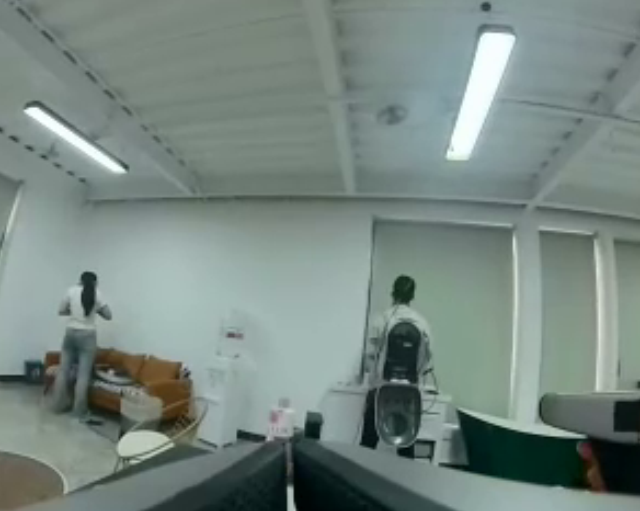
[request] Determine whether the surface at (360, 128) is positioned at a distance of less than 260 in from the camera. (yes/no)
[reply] yes
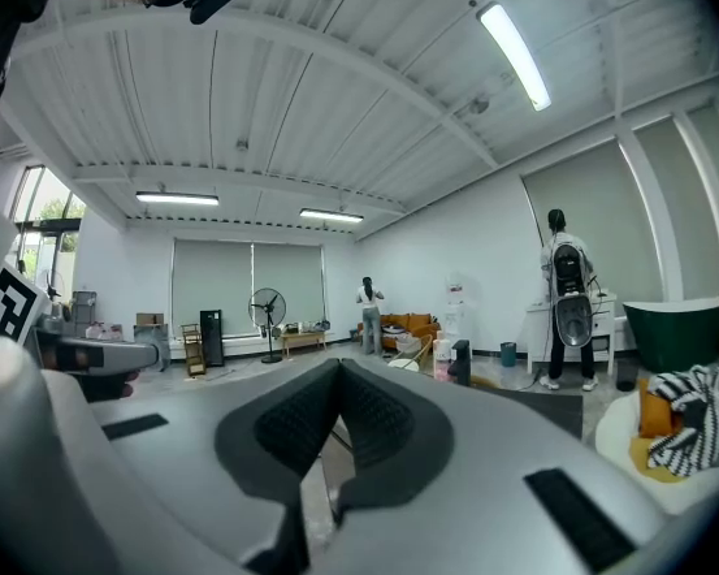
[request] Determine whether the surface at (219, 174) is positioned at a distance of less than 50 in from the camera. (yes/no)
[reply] no
